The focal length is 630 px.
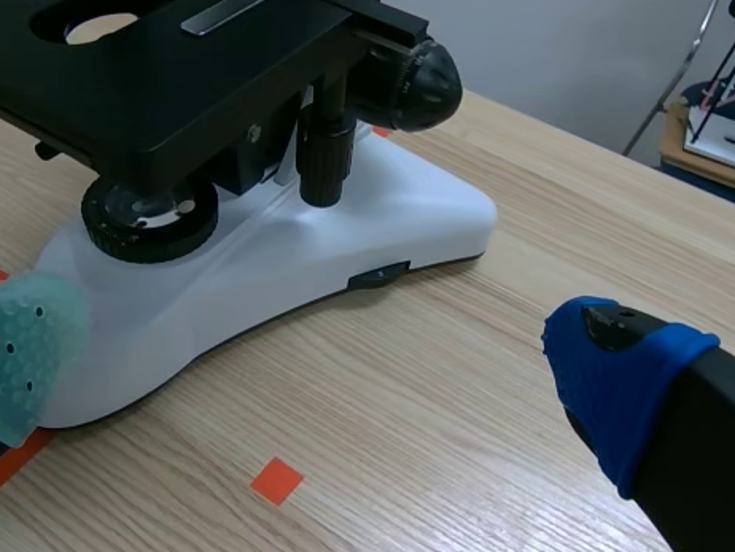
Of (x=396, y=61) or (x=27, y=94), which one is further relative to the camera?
(x=396, y=61)

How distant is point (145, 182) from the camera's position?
182mm

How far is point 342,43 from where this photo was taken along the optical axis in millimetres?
245

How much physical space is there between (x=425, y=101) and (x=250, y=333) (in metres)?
0.164

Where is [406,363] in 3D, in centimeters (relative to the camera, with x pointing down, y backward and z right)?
(5.2, -36.7, 2.3)

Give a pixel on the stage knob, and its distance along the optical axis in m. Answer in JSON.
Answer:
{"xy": [325, 148], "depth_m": 0.290}

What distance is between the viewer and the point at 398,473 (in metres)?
0.322

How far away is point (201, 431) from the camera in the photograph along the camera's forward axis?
0.323m

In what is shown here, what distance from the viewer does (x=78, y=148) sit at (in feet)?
0.603

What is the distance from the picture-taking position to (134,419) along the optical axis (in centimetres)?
32.2

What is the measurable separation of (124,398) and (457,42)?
126.8cm

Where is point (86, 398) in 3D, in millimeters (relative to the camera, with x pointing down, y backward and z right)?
(59, -293, -134)

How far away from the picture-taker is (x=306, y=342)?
368 millimetres

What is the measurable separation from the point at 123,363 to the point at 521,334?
234 mm

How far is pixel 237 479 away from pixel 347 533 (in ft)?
0.201

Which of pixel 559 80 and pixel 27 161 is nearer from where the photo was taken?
pixel 27 161

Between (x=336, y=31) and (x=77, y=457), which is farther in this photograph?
(x=77, y=457)

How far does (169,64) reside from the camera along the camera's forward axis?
20.3 cm
